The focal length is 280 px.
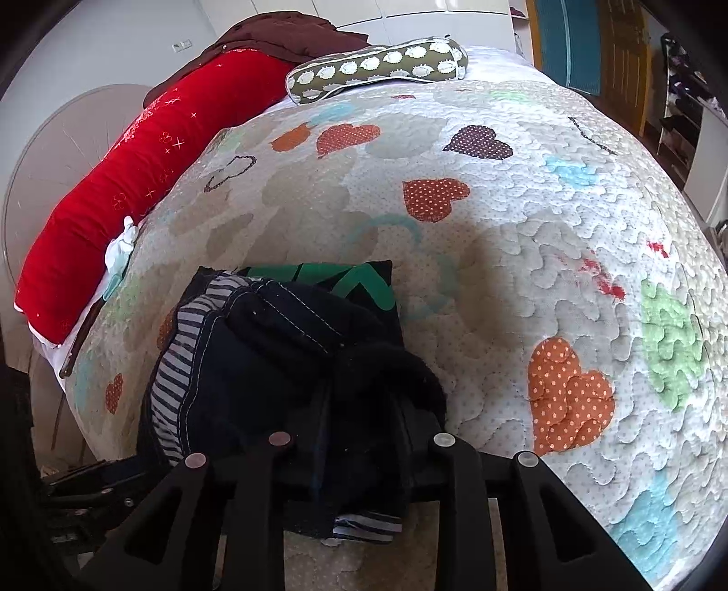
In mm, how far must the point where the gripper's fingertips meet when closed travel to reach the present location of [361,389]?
26

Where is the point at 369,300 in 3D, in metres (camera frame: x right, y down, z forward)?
(0.005, -0.006, 0.137)

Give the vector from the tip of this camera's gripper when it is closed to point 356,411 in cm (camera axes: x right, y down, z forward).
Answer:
(-0.2, 0.1, -2.7)

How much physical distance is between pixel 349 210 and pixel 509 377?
0.582ft

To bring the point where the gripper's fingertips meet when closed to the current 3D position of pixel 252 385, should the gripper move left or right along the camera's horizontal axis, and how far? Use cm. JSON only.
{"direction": "left", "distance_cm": 4.5}

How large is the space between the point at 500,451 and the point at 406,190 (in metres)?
0.205

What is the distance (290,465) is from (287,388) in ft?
0.141

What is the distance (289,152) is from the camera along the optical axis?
1.100ft

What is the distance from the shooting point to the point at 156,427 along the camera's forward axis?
0.373ft

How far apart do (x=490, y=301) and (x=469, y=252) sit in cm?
3.9

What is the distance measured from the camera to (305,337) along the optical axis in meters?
0.116

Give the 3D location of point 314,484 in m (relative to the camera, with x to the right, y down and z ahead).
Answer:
(-0.011, 0.044, 0.062)

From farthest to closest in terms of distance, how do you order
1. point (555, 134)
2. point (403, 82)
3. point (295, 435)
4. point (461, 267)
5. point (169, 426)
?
point (403, 82) > point (555, 134) > point (461, 267) > point (169, 426) > point (295, 435)

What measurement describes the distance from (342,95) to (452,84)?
0.229 m

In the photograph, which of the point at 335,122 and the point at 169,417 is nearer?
the point at 169,417

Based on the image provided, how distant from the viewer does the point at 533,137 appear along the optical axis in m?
0.218

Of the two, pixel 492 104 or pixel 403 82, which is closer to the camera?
pixel 492 104

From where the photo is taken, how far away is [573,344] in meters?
0.115

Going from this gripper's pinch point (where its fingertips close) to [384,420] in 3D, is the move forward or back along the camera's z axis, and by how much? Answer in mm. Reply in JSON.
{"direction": "back", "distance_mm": 29}

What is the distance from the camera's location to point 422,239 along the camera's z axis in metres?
0.184

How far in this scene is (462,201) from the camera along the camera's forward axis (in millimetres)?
194

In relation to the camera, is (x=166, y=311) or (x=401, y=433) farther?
(x=166, y=311)

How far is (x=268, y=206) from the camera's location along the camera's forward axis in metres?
0.266

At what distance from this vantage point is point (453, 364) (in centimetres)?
13.4

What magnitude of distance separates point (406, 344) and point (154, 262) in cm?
35.0

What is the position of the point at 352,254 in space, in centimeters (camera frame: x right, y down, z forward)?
(-0.4, -4.1, 19.6)

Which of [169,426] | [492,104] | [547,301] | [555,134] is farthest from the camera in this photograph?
[492,104]
